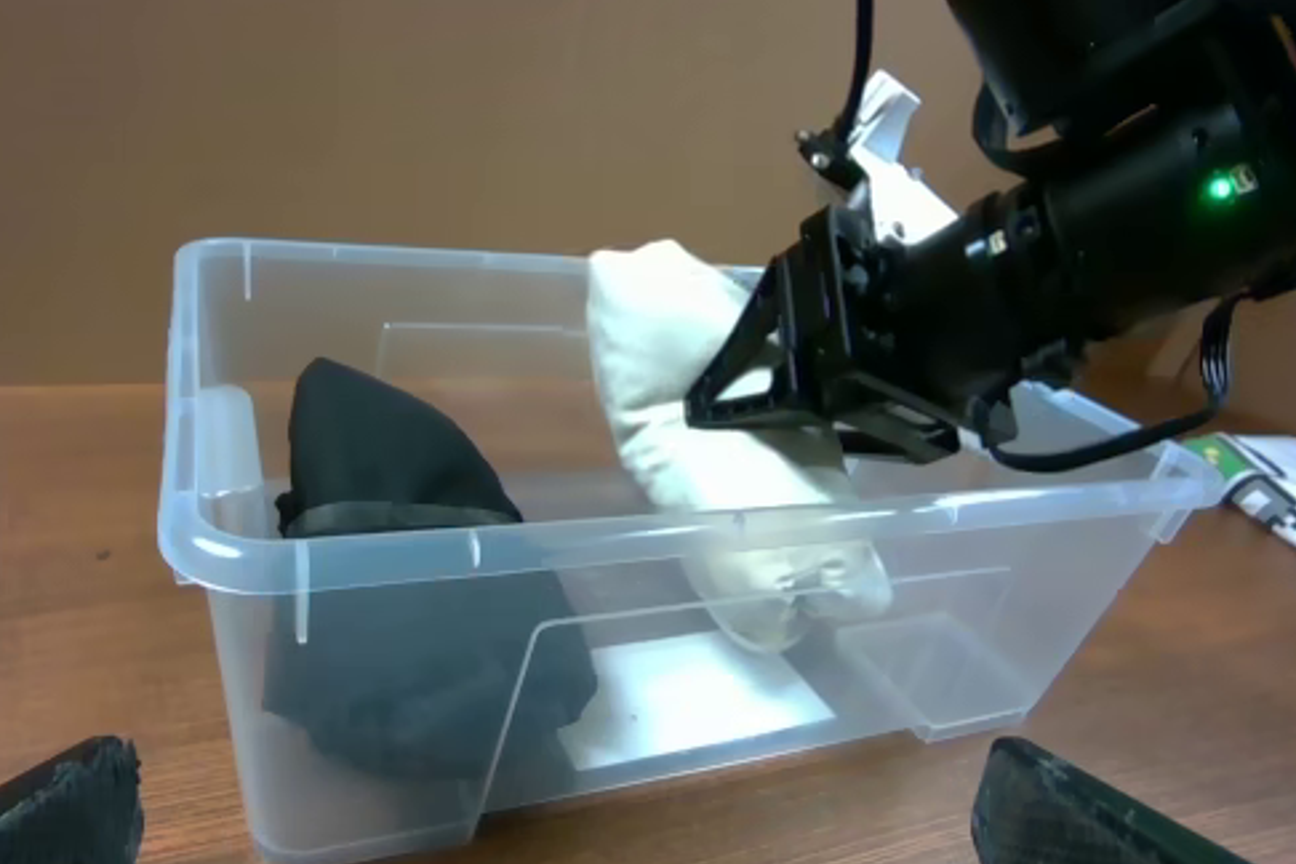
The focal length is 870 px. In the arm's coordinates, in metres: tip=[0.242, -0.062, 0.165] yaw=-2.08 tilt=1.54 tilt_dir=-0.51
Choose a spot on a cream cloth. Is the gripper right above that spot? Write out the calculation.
Cream cloth: pixel (710, 449)
Going straight down, the gripper lands: below the image
Error right in the image ≈ 0.067 m
Error up in the image ≈ 0.245 m
Image right, in the arm's axes = (cos(yaw), sin(yaw)) = (cos(-2.08), sin(-2.08)) = (-0.487, -0.873)
Image up, in the arm's axes = (-sin(yaw), cos(yaw)) = (0.873, -0.487)
Move = error right · image right + error up · image up = 0.067 · (-0.487, -0.873) + 0.245 · (0.873, -0.487) = (0.181, -0.178) m
Target = tip + move = (0.242, -0.062) + (0.181, -0.178) = (0.423, -0.240) m
Length of the move = √(0.181² + (-0.178)²) = 0.254 m
Lined up (within 0.02 m)? 0.254 ≥ 0.02, so no
